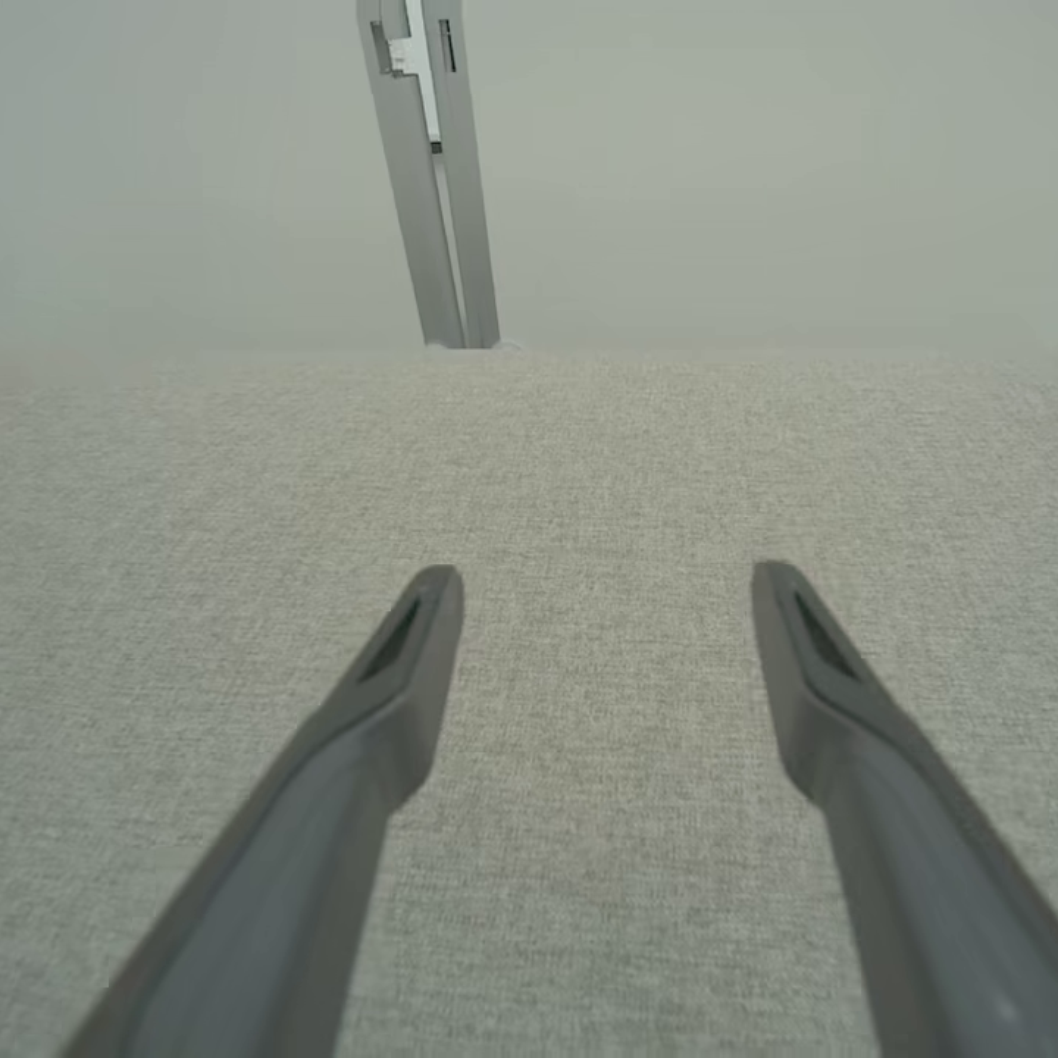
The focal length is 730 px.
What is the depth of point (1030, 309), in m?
0.63
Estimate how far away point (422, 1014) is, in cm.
13.7
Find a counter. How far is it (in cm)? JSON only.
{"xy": [594, 443], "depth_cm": 29.2}
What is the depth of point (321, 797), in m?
0.07
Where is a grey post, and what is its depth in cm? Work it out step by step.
Pixel: (432, 177)
Edge pixels: (389, 178), (478, 167)
Size in pixels = √((478 - 389)² + (178 - 167)²) = 90 px
Physical size ≈ 7.8 cm
Depth = focal length × physical size / size in pixels = 730 × 7.8 / 90 = 63.3 cm
